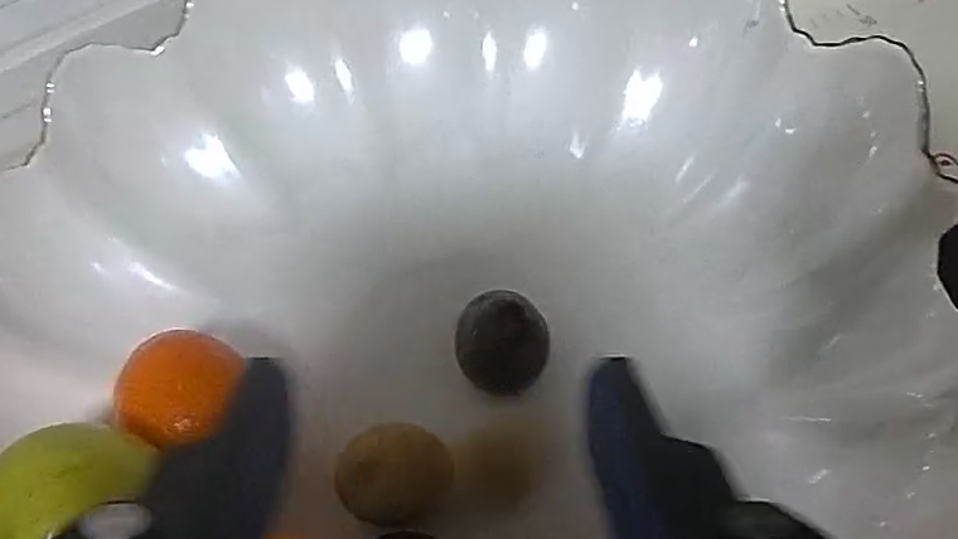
Query: Does the dark grape near (504, 341) measure less than 1.4 centimetres from side to side?
Result: Nope
Query: Which object, the small brown fruit near (395, 471) or the white scalloped bowl near (446, 106), has more distance to the camera?
Result: The white scalloped bowl
Query: Find the depth of the dark grape near (504, 341). Say it as you would aloud.
Result: Twenty centimetres
Query: When you look at this photo, can you tell me which of the two, the blurred brown kiwi near (504, 457) or the green apple near (57, 481), is positioned farther away from the camera that took it?
Result: The blurred brown kiwi
